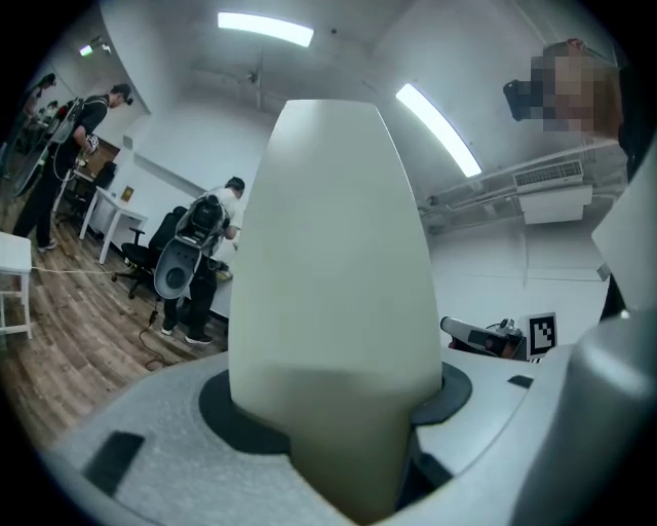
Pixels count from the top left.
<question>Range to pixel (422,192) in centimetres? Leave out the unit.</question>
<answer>237</answer>
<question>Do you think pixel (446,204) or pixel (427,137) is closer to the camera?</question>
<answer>pixel (427,137)</answer>
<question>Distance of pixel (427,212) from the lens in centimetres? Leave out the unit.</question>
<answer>252</answer>
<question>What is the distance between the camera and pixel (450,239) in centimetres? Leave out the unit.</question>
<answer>257</answer>
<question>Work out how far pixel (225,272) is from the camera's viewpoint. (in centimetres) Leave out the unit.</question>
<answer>136</answer>
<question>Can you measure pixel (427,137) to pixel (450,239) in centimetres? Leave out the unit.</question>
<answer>190</answer>
